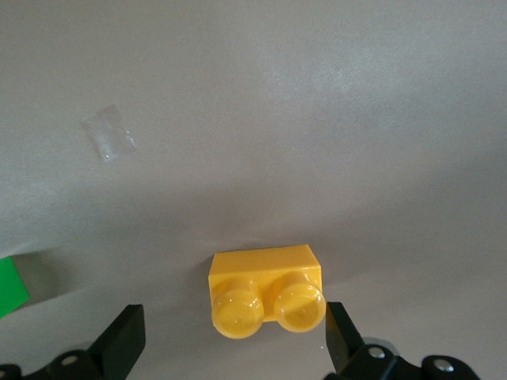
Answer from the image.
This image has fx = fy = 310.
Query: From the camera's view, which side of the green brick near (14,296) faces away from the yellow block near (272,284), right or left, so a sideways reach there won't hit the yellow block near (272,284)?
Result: left
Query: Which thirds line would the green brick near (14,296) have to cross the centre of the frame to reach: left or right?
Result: right
